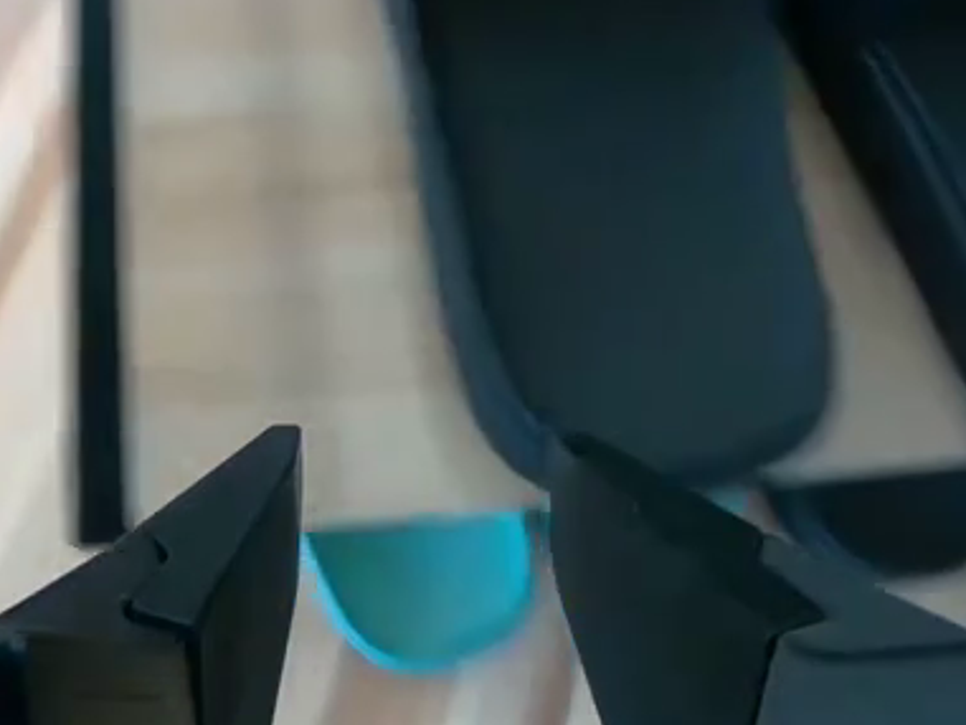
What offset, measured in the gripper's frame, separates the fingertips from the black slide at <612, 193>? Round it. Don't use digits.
right: five centimetres, then up: two centimetres, then forward: eleven centimetres
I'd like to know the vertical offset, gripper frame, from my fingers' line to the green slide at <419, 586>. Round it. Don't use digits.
down: fourteen centimetres
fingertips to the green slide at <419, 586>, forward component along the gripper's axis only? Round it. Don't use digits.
sixteen centimetres
